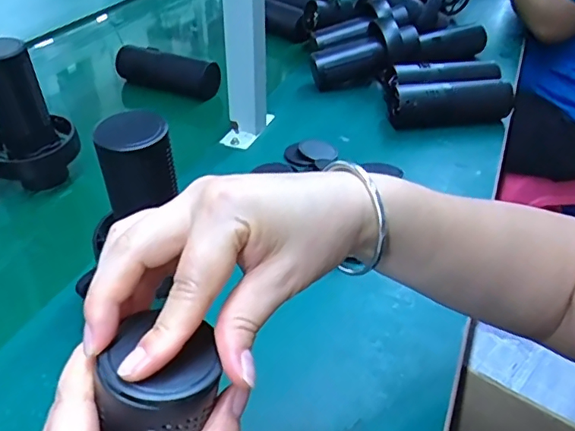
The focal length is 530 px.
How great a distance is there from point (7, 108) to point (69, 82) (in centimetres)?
191.8

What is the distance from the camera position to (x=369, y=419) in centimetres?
39.3

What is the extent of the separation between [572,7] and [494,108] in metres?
0.368

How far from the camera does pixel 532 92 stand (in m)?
1.111

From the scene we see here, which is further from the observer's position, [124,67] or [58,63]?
[58,63]

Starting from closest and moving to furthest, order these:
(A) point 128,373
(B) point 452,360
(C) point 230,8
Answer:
1. (A) point 128,373
2. (B) point 452,360
3. (C) point 230,8

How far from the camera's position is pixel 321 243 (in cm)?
24.5

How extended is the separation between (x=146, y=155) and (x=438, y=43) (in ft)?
2.124

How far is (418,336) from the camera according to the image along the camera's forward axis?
0.445 metres

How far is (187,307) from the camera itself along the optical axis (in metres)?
0.218

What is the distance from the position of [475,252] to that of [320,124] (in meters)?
0.444

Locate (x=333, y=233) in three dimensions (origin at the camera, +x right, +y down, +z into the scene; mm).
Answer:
(22, 8, 249)

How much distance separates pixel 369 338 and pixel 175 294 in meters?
0.259

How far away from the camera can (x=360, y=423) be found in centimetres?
39.1

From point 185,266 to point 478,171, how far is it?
1.678 ft

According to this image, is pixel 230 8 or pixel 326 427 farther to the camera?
pixel 230 8

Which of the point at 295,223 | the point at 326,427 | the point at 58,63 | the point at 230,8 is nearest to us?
the point at 295,223

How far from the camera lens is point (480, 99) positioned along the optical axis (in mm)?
712

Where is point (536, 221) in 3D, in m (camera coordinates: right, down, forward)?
(0.158, 0.004, 0.338)

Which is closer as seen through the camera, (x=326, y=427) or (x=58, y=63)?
(x=326, y=427)

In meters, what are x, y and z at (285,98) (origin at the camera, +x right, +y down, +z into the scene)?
(-0.003, -0.175, 0.795)

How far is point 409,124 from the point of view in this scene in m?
0.721

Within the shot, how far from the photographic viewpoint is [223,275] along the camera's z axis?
0.221m
